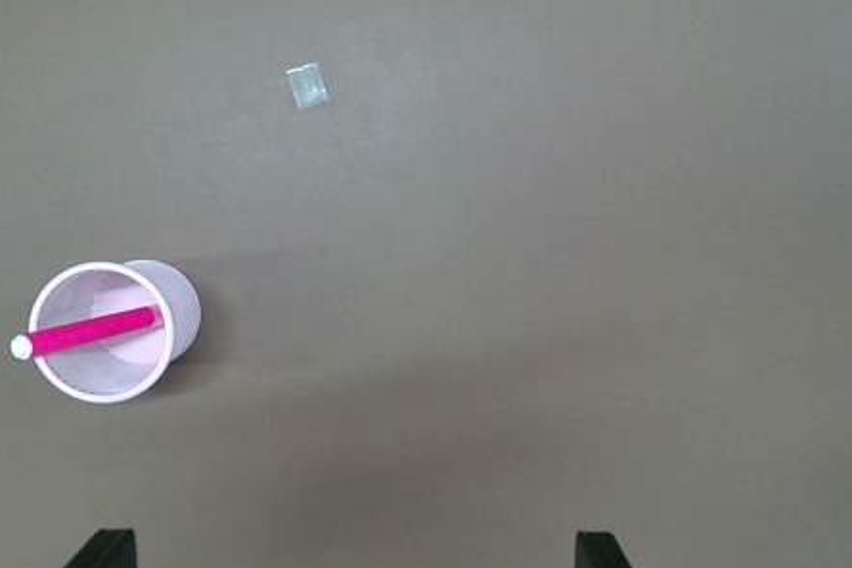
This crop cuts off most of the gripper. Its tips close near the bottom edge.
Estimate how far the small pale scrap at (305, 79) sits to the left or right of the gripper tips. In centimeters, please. left: 6.6
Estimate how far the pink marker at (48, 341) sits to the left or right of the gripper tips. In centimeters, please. left: 21.2
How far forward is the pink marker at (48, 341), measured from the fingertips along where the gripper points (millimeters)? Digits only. 294
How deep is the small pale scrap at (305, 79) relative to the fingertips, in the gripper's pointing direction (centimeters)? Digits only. 40.5
